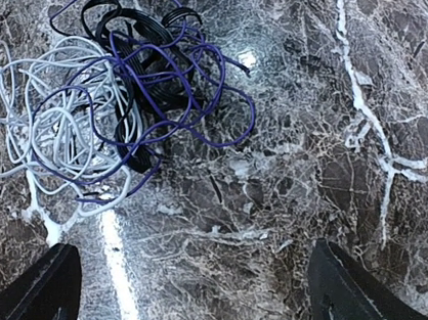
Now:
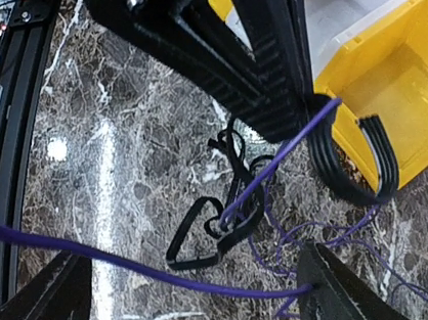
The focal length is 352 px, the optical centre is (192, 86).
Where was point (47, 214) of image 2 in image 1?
out of view
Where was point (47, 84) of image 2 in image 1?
out of view
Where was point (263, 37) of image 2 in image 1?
moved
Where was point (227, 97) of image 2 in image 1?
moved
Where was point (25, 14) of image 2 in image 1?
out of view
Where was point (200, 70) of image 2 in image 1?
moved
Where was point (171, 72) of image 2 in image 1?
out of view
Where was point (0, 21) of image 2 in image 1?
out of view
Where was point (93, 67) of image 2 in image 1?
out of view
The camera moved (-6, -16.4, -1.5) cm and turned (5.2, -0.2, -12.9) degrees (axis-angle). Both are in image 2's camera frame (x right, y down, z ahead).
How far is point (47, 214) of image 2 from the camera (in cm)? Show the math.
Match in image 1: out of view, so can't triangulate
Depth ≈ 31.1 cm
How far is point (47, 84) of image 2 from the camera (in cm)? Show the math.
Match in image 1: out of view, so can't triangulate
Depth ≈ 39.5 cm
